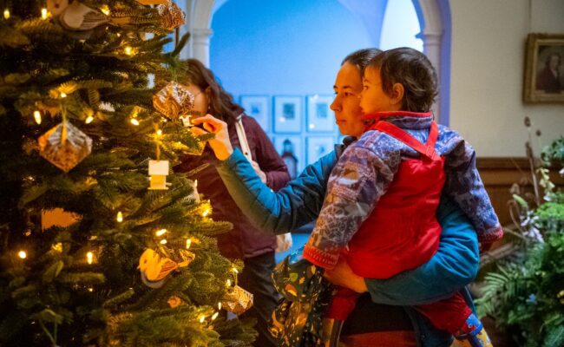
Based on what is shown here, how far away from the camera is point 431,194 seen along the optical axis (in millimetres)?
1688

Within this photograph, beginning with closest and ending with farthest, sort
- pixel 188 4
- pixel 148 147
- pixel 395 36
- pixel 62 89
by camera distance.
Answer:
pixel 62 89
pixel 148 147
pixel 188 4
pixel 395 36

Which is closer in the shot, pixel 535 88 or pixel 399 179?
pixel 399 179

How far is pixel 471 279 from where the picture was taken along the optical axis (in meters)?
1.72

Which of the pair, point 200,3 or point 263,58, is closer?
point 200,3

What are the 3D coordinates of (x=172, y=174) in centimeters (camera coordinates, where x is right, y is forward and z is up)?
(-30, 184, 0)

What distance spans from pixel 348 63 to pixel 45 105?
3.06 ft

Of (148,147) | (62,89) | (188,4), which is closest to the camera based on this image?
(62,89)

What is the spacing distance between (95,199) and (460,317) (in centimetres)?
97

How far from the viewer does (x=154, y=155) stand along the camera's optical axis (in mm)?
1772

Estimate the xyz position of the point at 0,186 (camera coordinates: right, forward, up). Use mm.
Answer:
(-653, 1544, -29)

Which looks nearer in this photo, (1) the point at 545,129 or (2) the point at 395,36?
(1) the point at 545,129

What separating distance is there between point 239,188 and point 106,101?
17.1 inches

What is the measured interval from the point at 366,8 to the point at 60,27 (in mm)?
9411

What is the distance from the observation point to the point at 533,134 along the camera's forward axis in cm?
616

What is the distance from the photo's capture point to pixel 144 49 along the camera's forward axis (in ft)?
5.70

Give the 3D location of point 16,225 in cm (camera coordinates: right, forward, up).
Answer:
(-64, 161, -13)

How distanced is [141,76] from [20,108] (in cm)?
54

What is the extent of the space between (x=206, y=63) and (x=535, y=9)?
307cm

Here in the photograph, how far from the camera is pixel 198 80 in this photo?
3.24 metres

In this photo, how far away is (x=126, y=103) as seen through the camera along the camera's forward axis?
1.75 m

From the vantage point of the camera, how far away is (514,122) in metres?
6.14

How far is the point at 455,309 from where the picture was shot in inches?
68.5
